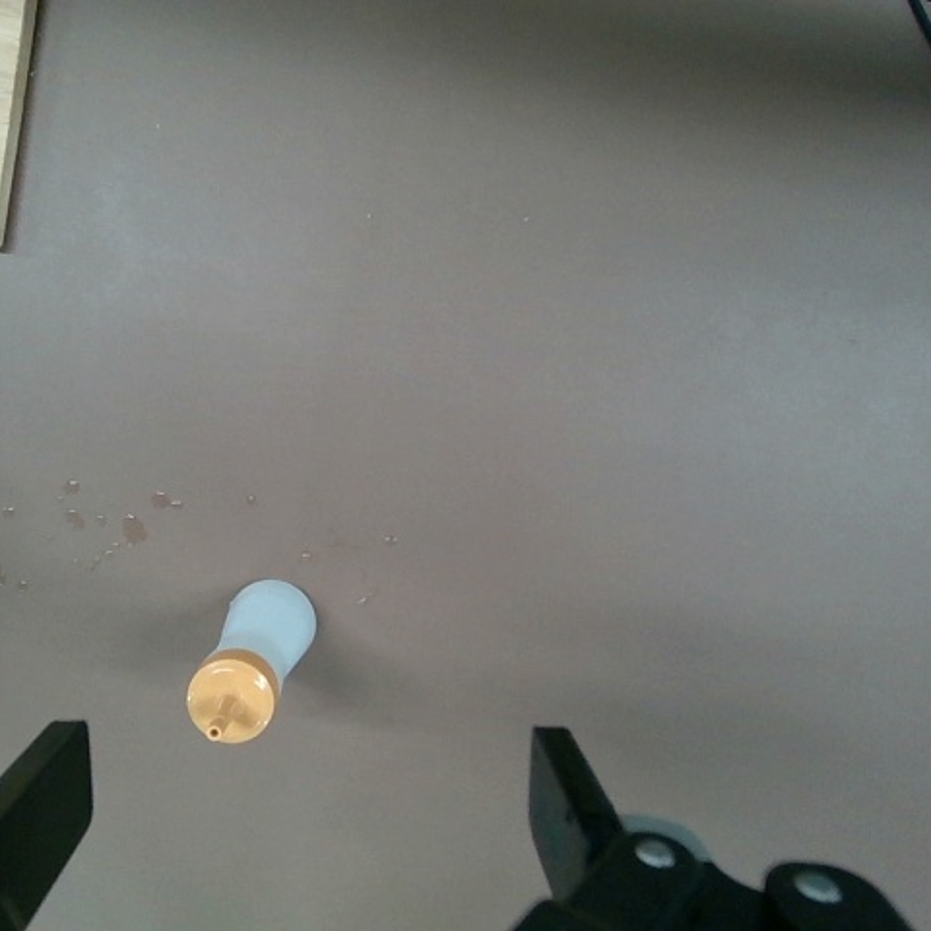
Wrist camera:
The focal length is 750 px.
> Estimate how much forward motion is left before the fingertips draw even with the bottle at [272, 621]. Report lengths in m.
0.36 m
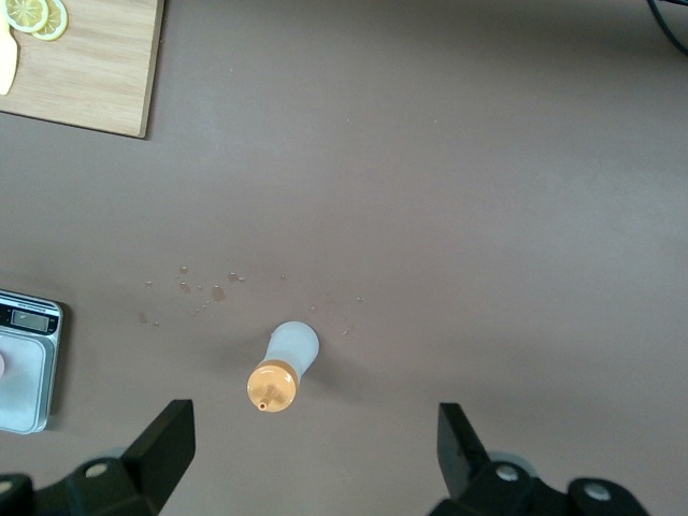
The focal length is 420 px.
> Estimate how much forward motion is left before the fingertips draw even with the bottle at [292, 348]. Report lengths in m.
0.35 m
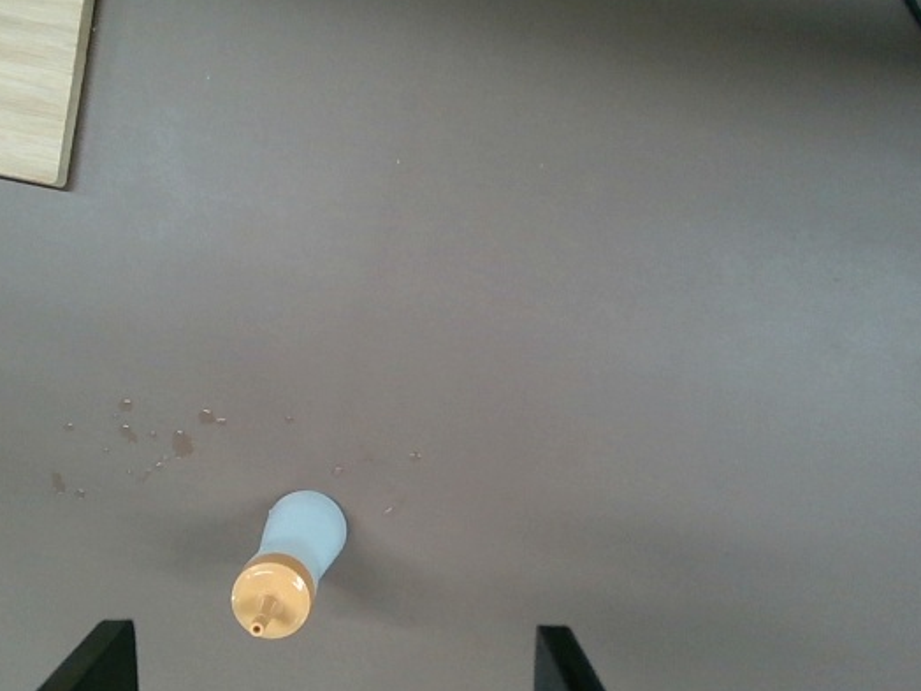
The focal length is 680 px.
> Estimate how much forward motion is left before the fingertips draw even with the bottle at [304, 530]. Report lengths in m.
0.36 m
